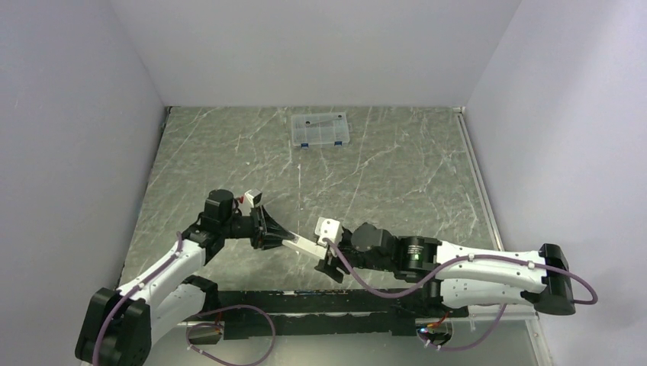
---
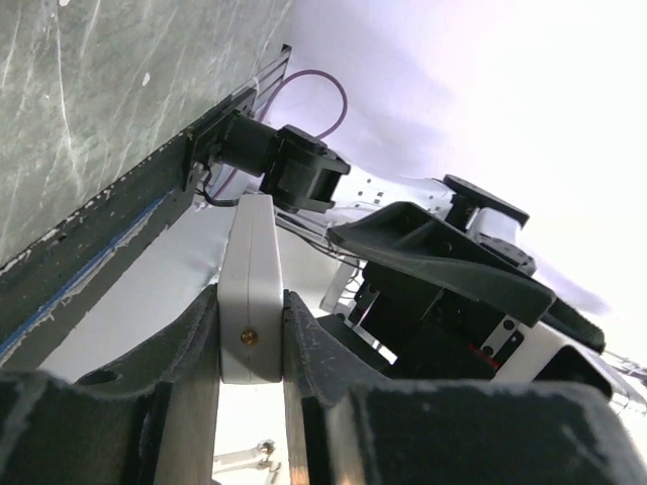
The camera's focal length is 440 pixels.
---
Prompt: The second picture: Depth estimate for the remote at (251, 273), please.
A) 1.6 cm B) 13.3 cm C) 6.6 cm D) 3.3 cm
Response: B)

